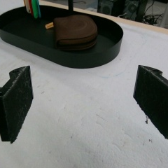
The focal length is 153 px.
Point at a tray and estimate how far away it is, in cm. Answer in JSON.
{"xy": [90, 58], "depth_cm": 24.2}
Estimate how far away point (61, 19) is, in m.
0.336
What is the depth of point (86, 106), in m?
0.202
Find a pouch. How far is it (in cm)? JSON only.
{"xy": [75, 32], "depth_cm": 28.8}
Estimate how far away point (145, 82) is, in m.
0.102
